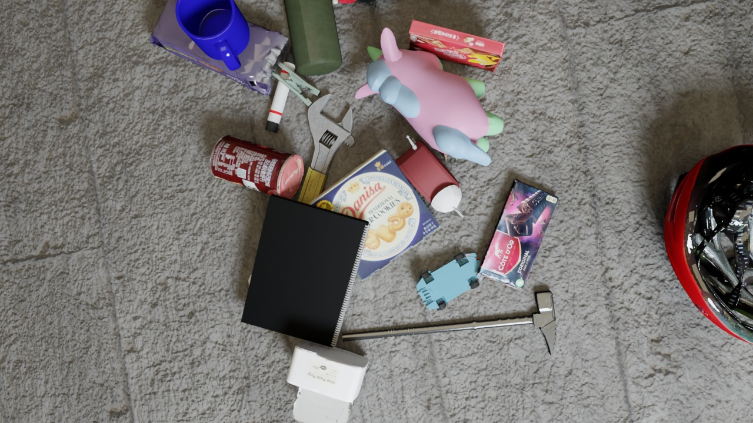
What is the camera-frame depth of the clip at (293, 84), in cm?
82.3
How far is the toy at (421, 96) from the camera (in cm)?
75.0
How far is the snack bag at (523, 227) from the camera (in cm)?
80.7
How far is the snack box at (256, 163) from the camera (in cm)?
81.1
